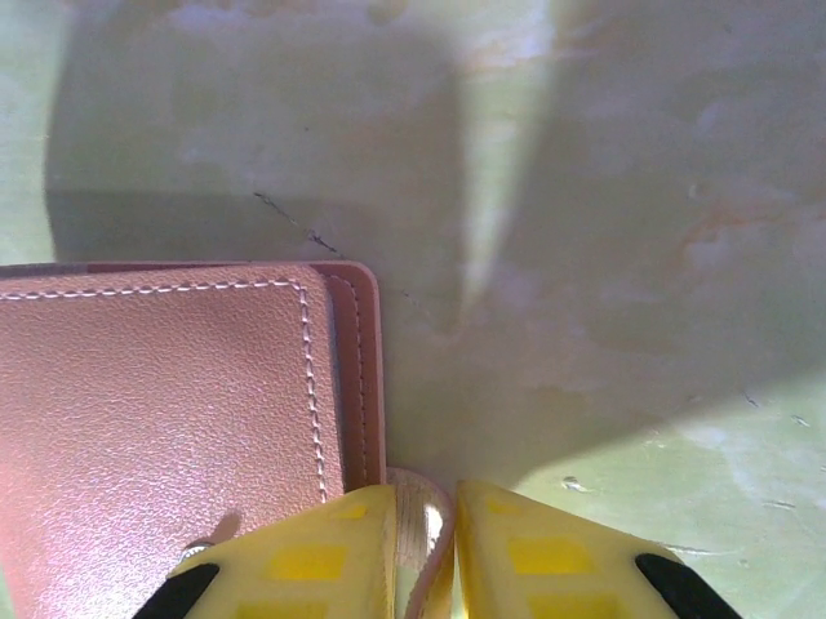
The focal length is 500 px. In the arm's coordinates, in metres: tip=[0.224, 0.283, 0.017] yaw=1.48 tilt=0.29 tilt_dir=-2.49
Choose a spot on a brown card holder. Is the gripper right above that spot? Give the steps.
Brown card holder: pixel (194, 402)
Spot straight below the gripper: (428, 500)
Gap right in the picture ≈ -0.034 m
Gap up in the picture ≈ 0.025 m
Picture right, in the arm's axes = (cos(yaw), sin(yaw)) = (cos(1.48), sin(1.48)) = (0.091, 0.996)
Picture up, in the arm's axes = (-sin(yaw), cos(yaw)) = (-0.996, 0.091)
Move = gap right · picture right + gap up · picture up = -0.034 · (0.091, 0.996) + 0.025 · (-0.996, 0.091) = (-0.028, -0.032) m
Goal = tip + move = (0.224, 0.283) + (-0.028, -0.032) = (0.196, 0.251) m
Distance to move = √((-0.028)² + (-0.032)²) = 0.043 m
Lined up (within 0.02 m)? 0.043 ≥ 0.02, so no
